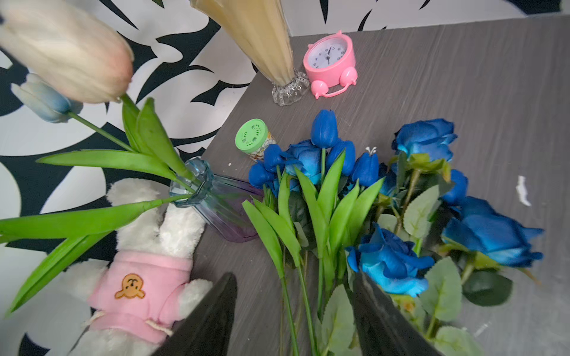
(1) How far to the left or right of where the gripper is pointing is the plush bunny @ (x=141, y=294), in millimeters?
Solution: Approximately 213 mm to the left.
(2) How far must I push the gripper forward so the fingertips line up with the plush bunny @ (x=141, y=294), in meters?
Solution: 0.116 m along the approach axis.
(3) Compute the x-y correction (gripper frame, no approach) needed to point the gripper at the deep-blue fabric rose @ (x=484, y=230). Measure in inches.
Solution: You'd move 6.9 in to the right and 1.5 in down.
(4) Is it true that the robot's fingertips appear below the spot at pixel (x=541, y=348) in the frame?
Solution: No.
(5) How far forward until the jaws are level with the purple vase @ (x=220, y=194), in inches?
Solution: Estimated 5.9 in.
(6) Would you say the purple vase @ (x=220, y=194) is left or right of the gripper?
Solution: Easy: left.
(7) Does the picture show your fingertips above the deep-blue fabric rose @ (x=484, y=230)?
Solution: No.
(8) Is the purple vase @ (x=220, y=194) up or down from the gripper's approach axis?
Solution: In the gripper's frame, pointing straight at the purple vase @ (x=220, y=194) requires the gripper to move down.
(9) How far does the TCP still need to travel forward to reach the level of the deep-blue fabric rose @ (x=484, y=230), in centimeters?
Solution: That'd be 7.5 cm.
